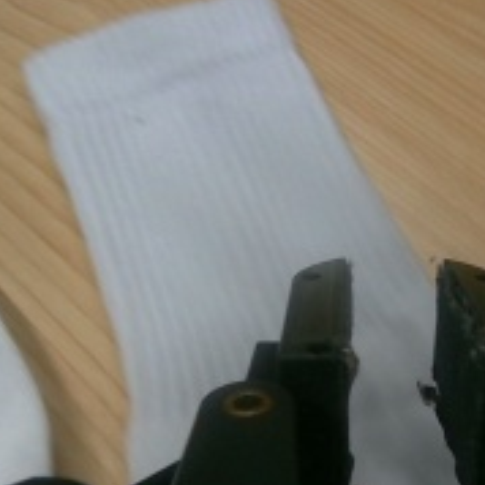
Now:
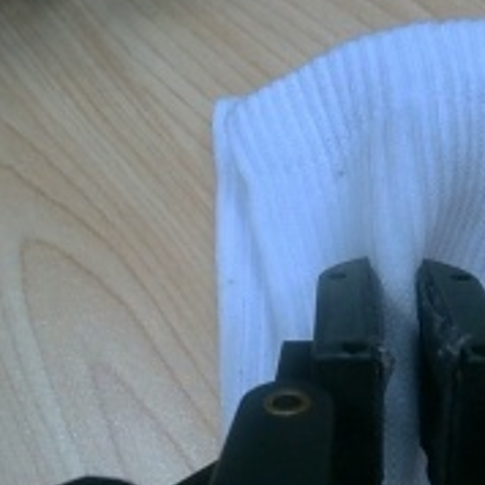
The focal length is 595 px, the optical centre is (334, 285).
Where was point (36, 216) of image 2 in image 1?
out of view
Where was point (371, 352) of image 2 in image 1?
on the gripper
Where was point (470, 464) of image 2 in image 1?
on the gripper
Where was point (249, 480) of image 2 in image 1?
on the gripper
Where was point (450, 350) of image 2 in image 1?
on the gripper
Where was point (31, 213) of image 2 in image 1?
out of view
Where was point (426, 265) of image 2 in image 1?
moved
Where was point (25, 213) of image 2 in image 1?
out of view
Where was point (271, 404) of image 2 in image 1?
on the gripper
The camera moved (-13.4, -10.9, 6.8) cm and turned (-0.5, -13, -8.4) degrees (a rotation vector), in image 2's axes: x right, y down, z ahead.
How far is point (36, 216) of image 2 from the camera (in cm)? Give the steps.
Same point in image 1: out of view, so can't triangulate
Depth by eye ≈ 14.7 cm
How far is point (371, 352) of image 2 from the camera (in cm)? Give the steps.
Same point in image 1: it moves with the camera, so can't triangulate
Depth by eye ≈ 7.8 cm
